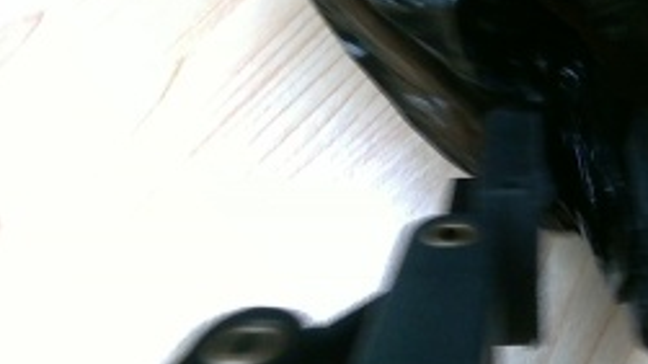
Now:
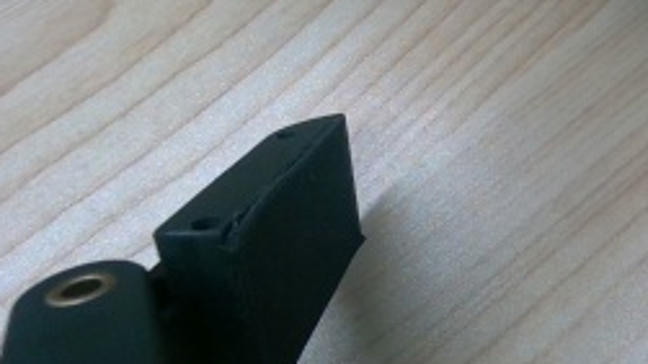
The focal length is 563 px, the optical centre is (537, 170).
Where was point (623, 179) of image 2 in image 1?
out of view
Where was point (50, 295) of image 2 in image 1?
on the gripper
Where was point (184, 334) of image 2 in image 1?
on the gripper
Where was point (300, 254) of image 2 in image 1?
on the gripper
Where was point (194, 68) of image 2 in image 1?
out of view
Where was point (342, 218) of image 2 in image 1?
on the gripper
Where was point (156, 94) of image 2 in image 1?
out of view
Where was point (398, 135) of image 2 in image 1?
out of view
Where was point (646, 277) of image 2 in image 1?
out of view
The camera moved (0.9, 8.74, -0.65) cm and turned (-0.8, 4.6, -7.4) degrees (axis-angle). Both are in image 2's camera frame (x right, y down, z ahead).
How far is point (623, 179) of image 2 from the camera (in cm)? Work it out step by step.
Same point in image 1: out of view, so can't triangulate
Depth by eye ≈ 10.7 cm
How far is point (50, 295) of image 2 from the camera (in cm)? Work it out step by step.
Same point in image 1: it moves with the camera, so can't triangulate
Depth by eye ≈ 6.2 cm
